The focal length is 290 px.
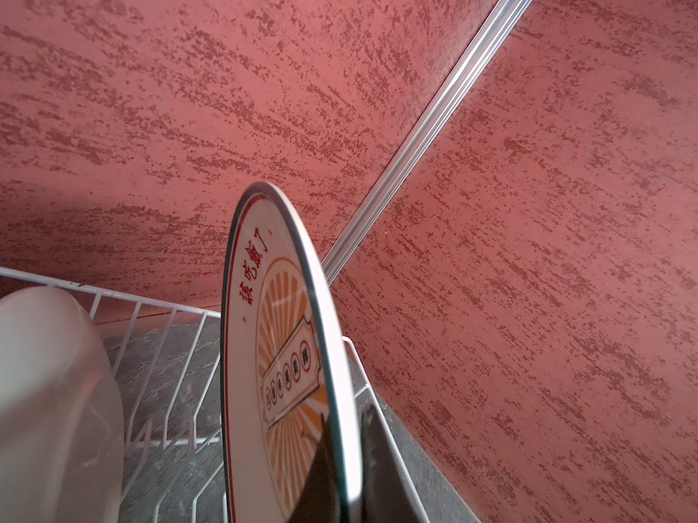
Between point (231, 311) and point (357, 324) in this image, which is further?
point (357, 324)

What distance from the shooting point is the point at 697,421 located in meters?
0.387

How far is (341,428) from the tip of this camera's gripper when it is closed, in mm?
33

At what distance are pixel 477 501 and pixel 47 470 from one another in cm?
61.7

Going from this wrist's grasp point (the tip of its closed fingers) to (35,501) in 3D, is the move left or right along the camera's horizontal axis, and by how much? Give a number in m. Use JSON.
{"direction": "left", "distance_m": 0.102}

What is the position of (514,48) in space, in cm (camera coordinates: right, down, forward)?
(27.6, -33.2, 48.1)

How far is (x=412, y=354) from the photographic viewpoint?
1.867 ft

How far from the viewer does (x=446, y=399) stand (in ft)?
1.774

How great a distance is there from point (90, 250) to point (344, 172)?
32.9 centimetres

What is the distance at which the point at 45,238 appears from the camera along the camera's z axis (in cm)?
23.5

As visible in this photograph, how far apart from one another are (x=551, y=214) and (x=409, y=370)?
352mm

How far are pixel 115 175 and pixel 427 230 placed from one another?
46.4cm

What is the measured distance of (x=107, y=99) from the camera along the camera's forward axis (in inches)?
7.98

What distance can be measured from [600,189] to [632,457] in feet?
1.169

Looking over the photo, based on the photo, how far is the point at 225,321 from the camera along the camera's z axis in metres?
0.220

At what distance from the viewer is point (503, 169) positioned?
492mm

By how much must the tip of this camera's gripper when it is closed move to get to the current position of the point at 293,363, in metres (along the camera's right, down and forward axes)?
(-0.024, -0.005, 0.040)

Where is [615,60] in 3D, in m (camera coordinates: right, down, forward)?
(0.386, -0.273, 0.420)

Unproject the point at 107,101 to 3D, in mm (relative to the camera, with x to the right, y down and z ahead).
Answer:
(-170, -106, 204)

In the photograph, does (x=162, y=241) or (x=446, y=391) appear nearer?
(x=162, y=241)

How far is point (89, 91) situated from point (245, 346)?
19.1 cm

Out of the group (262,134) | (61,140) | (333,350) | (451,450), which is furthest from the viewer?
(451,450)

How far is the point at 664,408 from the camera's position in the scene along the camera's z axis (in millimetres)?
401

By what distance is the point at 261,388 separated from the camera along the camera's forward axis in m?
0.174

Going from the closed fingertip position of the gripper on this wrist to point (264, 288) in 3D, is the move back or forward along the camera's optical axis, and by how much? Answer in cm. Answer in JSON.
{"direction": "forward", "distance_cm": 7.2}

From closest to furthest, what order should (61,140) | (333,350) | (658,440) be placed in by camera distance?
(333,350) → (61,140) → (658,440)

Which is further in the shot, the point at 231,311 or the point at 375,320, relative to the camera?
the point at 375,320
